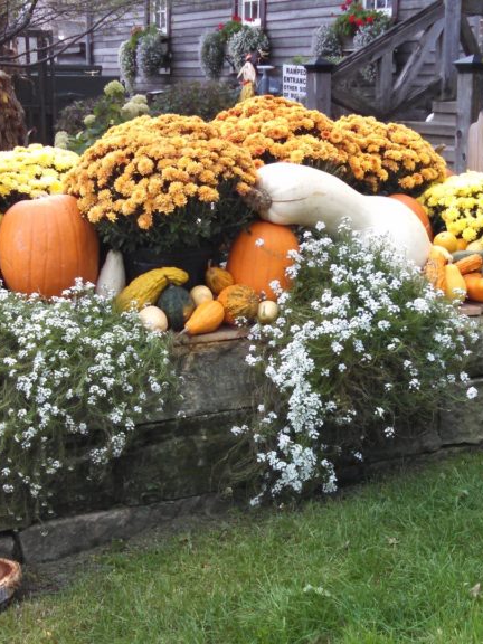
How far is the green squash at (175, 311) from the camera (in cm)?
331.4
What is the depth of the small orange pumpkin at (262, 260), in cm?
350.2
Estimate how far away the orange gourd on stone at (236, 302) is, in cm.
336.3
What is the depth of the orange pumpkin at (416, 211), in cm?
418.8
